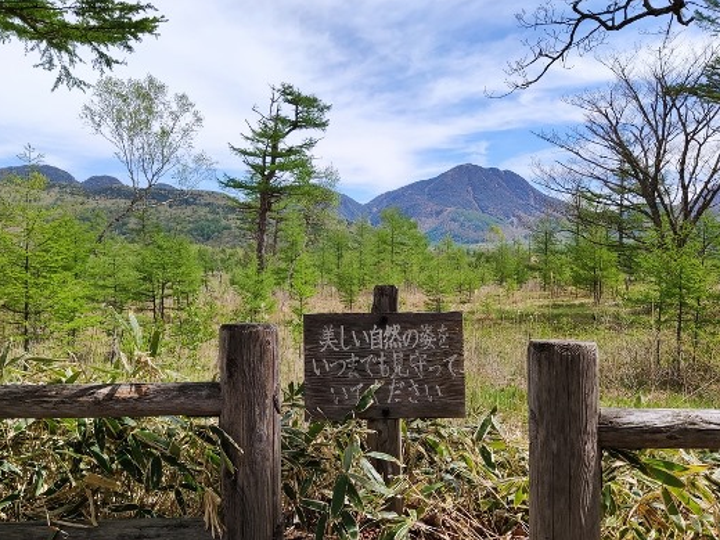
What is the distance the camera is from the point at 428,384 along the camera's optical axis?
2481mm

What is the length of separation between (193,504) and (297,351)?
608 cm

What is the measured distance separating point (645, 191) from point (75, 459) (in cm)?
1618

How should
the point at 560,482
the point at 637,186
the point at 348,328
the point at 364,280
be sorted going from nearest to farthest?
the point at 560,482 → the point at 348,328 → the point at 637,186 → the point at 364,280

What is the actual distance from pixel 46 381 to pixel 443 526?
203cm

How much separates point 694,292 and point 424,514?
7.16 meters

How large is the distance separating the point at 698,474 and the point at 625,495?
1.26ft

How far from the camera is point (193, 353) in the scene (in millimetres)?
6980

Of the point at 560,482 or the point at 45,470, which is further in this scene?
the point at 45,470

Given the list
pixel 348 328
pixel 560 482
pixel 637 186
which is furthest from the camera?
pixel 637 186

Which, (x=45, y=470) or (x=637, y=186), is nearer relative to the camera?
(x=45, y=470)

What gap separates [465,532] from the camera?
2502 millimetres

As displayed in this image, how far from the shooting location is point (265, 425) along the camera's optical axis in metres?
1.97

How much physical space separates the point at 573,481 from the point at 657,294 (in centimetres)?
889

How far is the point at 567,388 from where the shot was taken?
1.75 metres

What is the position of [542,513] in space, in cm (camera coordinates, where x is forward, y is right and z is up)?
(179, 60, -81)

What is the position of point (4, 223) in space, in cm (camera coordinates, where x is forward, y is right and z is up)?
(716, -477, 62)

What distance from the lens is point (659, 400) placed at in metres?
6.44

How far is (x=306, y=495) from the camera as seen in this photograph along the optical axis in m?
2.44

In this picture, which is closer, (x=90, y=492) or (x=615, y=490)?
(x=90, y=492)

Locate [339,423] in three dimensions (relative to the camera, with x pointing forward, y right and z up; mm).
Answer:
(2536, -96, -722)

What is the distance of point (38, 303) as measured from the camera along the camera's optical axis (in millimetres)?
7276

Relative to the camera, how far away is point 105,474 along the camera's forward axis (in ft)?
7.64
